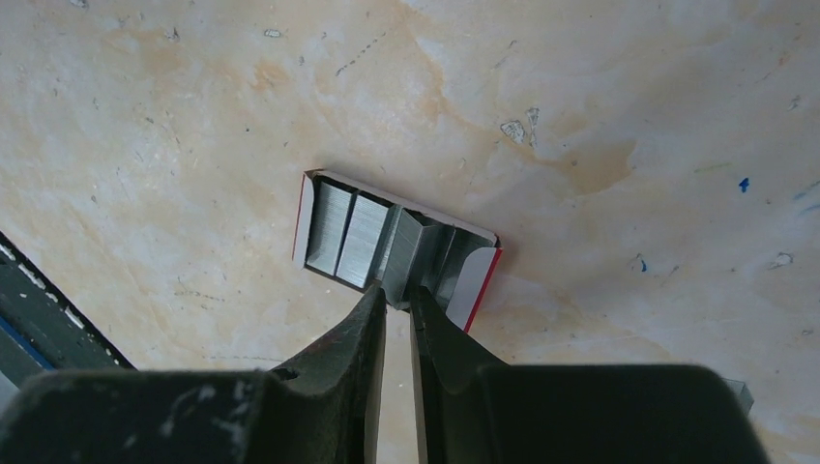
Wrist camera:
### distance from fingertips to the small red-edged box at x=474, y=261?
2.9cm

